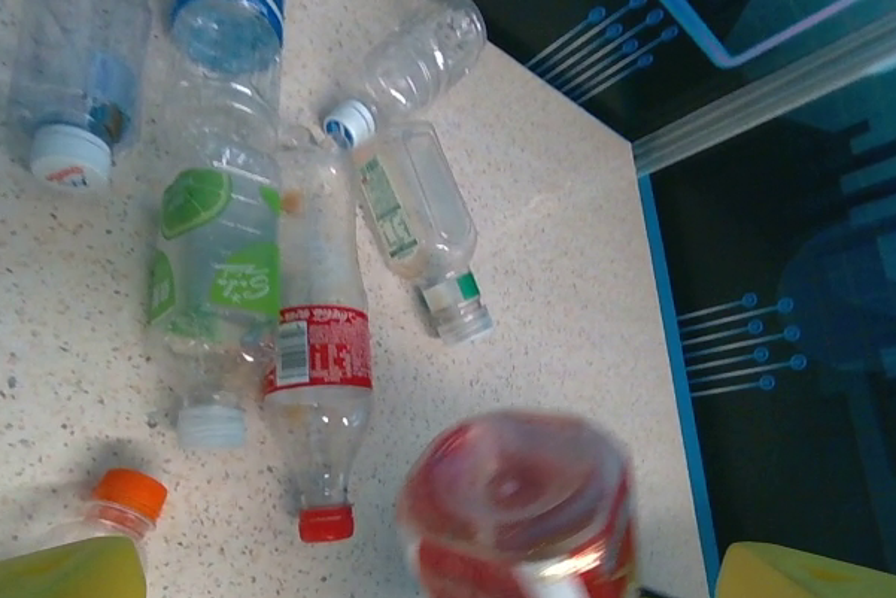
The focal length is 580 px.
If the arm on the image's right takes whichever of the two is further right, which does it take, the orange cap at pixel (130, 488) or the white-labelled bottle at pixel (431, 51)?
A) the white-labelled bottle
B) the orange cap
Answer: A) the white-labelled bottle
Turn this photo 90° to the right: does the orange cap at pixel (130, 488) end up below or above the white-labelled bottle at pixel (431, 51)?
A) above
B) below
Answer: A) above
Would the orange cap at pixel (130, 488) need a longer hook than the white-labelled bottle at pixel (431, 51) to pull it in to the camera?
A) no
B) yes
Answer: A) no
